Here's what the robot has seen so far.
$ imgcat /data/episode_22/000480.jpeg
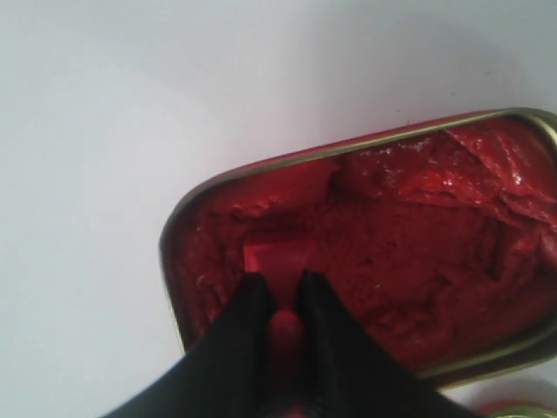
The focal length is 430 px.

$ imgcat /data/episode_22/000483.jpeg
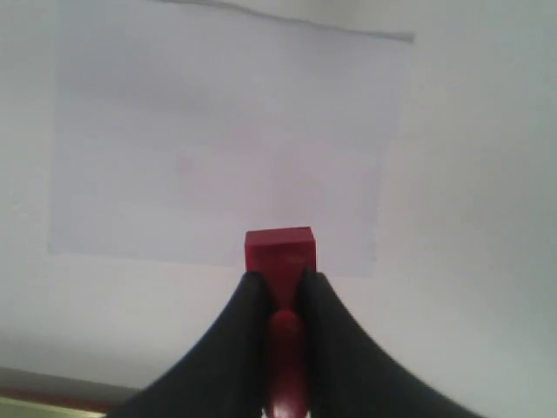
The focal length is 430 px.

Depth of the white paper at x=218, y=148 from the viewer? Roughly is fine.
~0.18m.
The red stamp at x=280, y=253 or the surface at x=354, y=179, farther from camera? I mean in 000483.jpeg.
The surface at x=354, y=179.
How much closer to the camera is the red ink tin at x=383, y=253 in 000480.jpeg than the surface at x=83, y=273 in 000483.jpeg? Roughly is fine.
0.03m.
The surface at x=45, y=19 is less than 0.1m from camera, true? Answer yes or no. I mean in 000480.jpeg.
No.
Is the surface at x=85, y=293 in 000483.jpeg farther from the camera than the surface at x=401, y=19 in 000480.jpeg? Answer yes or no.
Yes.
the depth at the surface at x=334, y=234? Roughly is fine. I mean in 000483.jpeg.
~0.19m.
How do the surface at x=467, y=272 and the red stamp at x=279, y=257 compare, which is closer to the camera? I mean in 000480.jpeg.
The red stamp at x=279, y=257.
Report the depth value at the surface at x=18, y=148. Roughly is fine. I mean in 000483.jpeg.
~0.17m.
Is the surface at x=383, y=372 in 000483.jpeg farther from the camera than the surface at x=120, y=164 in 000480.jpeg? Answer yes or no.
No.
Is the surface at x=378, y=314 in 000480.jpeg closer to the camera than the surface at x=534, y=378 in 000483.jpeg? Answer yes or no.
Yes.
